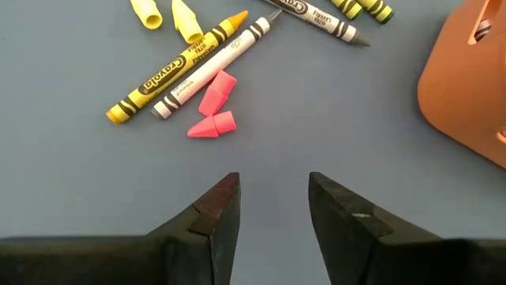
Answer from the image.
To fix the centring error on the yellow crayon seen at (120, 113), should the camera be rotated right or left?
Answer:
left
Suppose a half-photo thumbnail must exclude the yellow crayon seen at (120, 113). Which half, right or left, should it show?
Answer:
right
